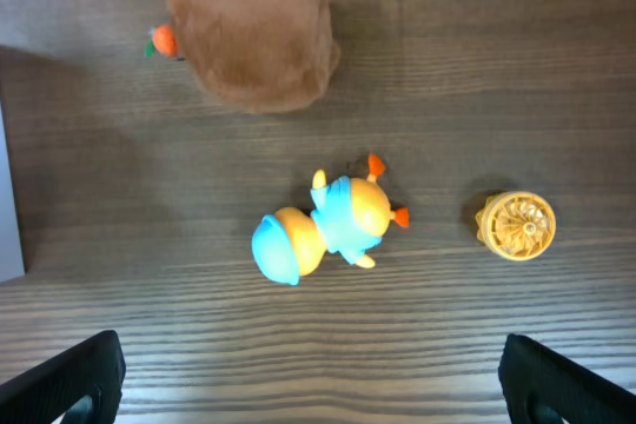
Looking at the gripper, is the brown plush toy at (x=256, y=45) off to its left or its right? left
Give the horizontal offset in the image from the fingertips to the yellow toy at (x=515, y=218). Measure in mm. right: 144 mm
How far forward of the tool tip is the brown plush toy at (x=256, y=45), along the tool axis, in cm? ~15.8 cm
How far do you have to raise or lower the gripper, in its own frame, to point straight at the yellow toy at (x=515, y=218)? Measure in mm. down: 48 mm
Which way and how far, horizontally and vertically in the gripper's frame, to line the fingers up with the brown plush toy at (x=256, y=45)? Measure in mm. left: 33 mm, up: 67 mm
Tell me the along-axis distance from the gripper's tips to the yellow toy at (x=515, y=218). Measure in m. ~0.177 m
